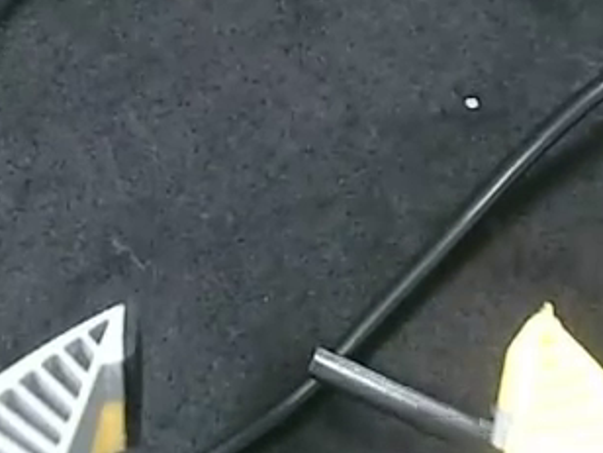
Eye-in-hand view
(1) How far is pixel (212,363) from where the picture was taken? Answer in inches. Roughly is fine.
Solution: 6
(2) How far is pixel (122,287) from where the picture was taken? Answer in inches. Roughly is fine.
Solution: 6
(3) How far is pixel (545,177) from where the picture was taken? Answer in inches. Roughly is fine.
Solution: 6
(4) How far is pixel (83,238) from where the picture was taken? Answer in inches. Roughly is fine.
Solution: 6
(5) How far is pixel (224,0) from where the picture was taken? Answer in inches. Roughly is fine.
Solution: 7
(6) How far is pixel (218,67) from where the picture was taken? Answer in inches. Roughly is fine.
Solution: 6
